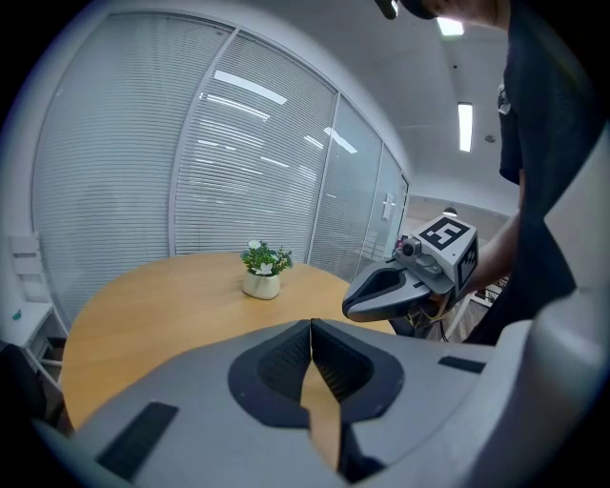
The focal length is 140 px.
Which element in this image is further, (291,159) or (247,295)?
(291,159)

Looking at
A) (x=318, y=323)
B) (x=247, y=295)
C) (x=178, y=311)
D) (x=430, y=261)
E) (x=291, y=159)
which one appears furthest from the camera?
(x=291, y=159)

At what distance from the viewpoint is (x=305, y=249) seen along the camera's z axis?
1363 mm

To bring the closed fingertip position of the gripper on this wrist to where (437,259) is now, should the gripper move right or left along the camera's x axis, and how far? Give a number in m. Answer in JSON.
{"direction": "right", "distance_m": 0.152}

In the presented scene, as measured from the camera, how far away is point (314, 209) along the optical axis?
1.284m

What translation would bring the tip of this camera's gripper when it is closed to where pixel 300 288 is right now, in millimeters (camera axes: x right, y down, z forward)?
(-32, 122, 464)

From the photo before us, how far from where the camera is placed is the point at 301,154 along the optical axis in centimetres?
104.3

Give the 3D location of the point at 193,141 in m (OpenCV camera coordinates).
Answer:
(-0.651, -0.600, 0.583)

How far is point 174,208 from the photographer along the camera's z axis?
2.095 ft

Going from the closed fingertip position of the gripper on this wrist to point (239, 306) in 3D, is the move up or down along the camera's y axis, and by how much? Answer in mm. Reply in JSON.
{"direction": "down", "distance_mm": 130}

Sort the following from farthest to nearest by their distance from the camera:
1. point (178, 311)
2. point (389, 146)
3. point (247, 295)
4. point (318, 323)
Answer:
point (389, 146)
point (247, 295)
point (178, 311)
point (318, 323)

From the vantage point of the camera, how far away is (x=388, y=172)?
2054 millimetres

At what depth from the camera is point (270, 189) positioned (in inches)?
38.41

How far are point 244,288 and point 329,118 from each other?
1538 millimetres

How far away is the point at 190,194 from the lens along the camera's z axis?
674 mm

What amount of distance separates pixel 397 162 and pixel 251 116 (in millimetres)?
2628

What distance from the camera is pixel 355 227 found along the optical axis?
1801 mm

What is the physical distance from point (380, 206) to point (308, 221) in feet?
4.992

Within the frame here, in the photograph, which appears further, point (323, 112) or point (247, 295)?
point (323, 112)

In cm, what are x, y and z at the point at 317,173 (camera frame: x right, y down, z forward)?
(10.0, -63.9, 119.1)

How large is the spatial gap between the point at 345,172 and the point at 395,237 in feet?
7.953

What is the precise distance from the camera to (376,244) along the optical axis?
7.904 feet

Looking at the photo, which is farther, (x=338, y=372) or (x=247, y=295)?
(x=247, y=295)

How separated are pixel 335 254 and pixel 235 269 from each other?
1248 millimetres

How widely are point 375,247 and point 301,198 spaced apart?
5.874 ft

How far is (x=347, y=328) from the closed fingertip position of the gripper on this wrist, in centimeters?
2.9

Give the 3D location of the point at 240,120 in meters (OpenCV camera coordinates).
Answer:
(-0.424, -0.807, 0.698)
